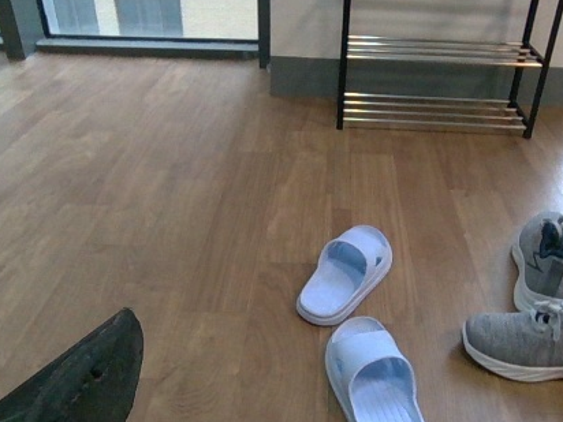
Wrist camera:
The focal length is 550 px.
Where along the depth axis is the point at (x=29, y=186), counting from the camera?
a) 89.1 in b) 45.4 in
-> b
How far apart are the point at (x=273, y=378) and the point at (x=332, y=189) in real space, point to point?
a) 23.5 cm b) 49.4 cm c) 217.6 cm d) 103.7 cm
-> b
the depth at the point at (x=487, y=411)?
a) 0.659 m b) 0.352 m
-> a
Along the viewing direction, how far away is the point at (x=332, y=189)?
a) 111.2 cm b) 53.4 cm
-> a
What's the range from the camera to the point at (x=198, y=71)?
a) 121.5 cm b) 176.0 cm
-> b
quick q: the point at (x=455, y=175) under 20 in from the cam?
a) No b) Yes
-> a
